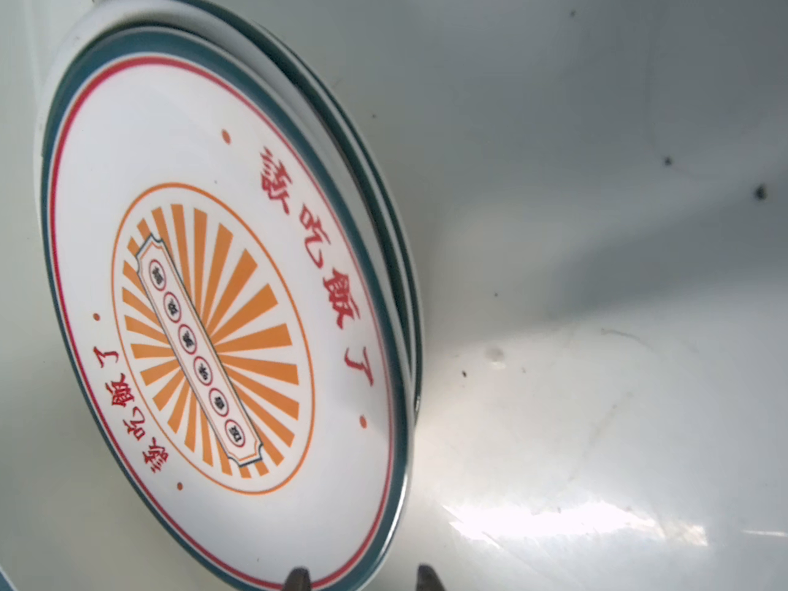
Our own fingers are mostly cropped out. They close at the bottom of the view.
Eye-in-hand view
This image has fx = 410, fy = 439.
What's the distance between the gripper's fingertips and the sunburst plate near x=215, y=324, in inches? about 3.4 inches
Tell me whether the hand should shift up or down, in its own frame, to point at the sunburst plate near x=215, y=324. up
